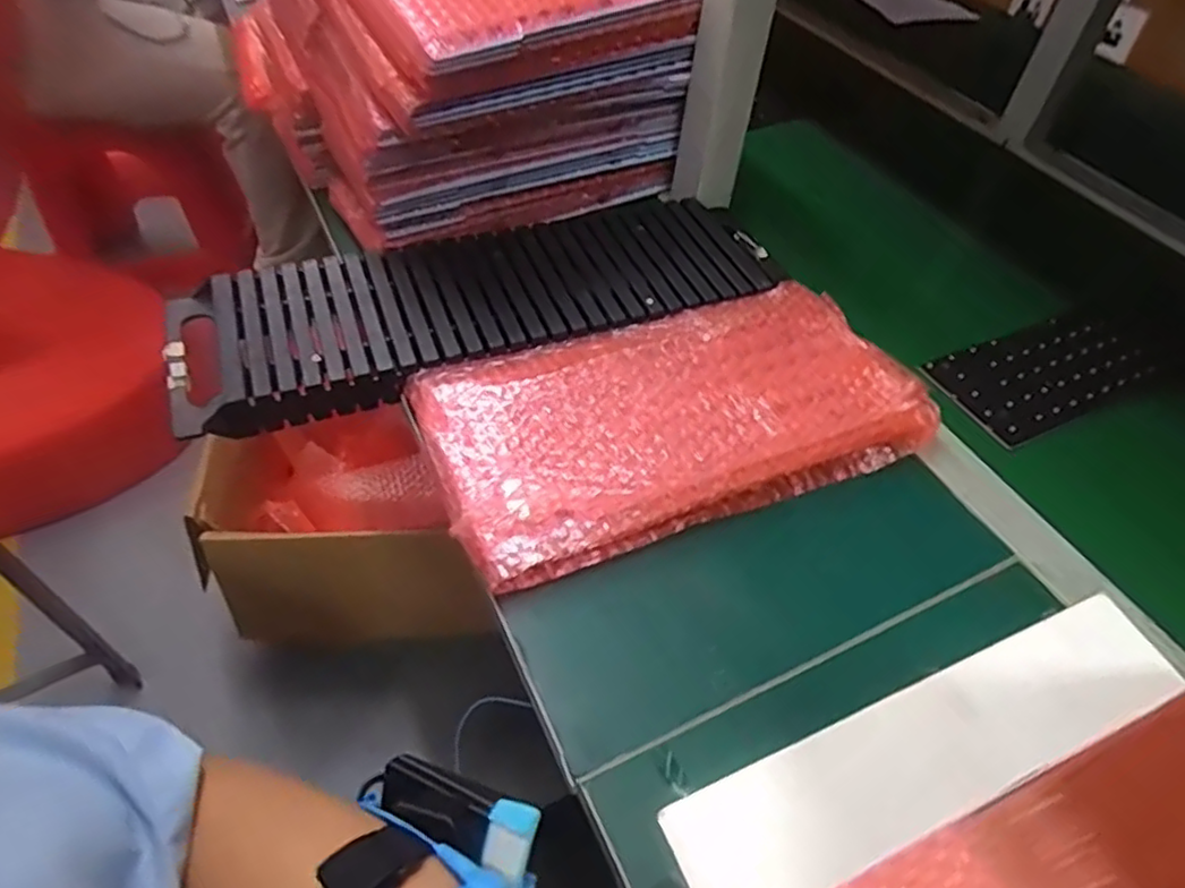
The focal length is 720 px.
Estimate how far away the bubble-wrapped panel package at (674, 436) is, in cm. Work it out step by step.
Opposite edges: (450, 530), (914, 375)
Real size ≈ 32.5 cm
Size in the image = √((914 - 450)² + (530 - 375)²) = 489 px
Depth = focal length × real size / size in the image = 720 × 32.5 / 489 = 47.9 cm
